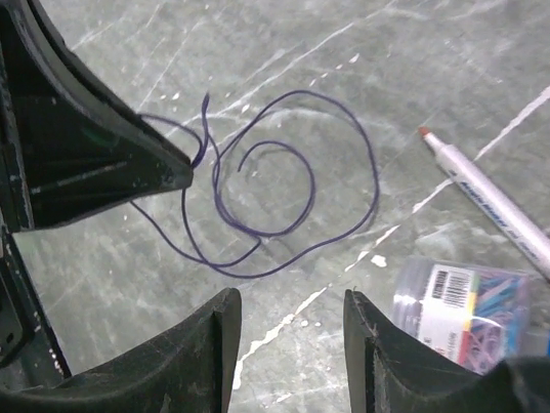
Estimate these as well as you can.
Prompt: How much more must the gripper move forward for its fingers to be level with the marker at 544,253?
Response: Roughly 0.052m.

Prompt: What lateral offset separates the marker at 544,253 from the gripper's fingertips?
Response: Right: 0.119m.

